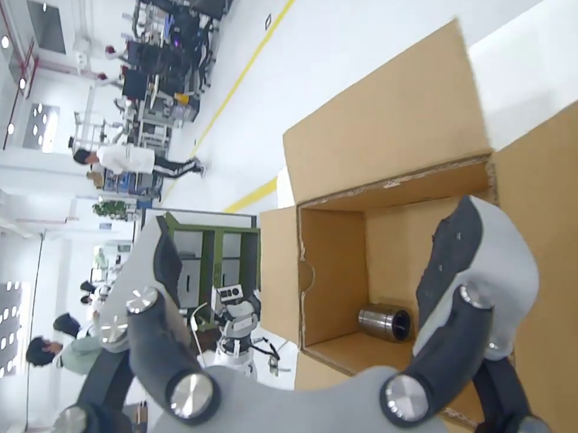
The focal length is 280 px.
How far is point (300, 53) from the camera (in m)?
2.09
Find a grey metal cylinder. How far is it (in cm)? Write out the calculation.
Pixel: (387, 323)
Edges: (382, 339), (387, 305)
Size in the image = √((387 − 382)² + (339 − 305)²) = 34 px
Real size ≈ 5.2 cm
Distance = focal length × real size ÷ size in the image = 280 × 5.2 ÷ 34 = 42.8 cm
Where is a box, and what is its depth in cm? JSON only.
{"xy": [384, 160], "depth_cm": 31.7}
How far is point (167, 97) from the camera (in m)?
4.35
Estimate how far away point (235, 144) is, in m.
3.01
